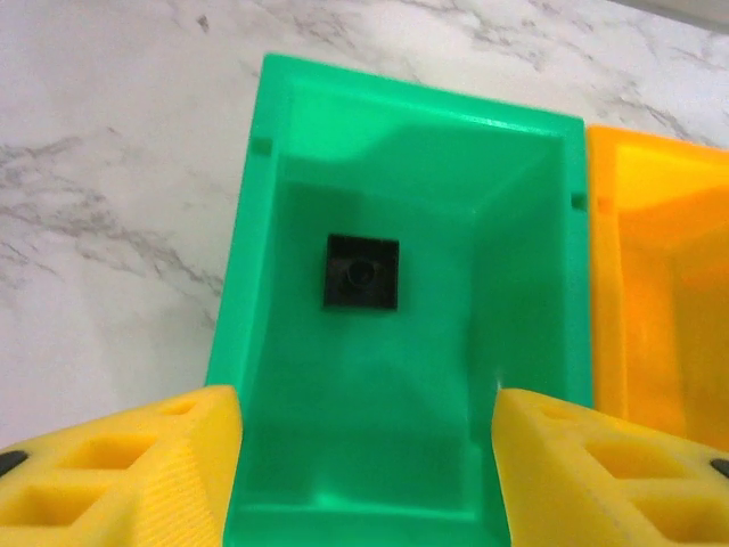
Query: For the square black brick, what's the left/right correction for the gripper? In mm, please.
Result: 4 mm to the left to line up with the square black brick.
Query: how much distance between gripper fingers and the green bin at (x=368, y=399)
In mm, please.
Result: 115 mm.
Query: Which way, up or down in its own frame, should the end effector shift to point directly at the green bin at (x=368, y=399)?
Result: In the end effector's frame, the vertical direction toward the green bin at (x=368, y=399) is down.
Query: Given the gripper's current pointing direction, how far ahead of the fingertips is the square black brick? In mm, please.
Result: About 98 mm, forward only.
